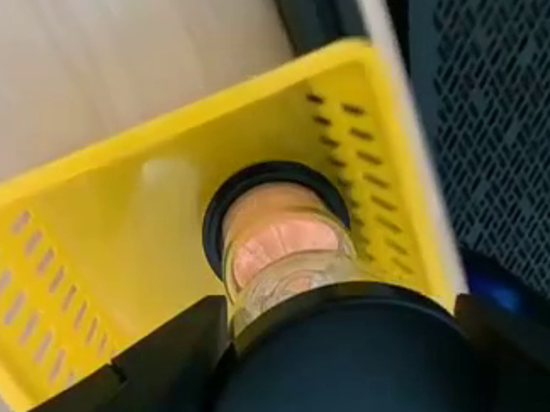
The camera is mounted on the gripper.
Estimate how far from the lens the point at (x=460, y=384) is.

I'd estimate 88 mm.

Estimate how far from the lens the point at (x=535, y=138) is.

I'd estimate 448 mm.

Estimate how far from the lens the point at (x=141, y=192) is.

I'd estimate 180 mm.

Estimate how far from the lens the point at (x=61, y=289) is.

I'd estimate 175 mm.

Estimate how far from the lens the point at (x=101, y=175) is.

I'd estimate 175 mm.

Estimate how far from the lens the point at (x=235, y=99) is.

I'd estimate 119 mm.

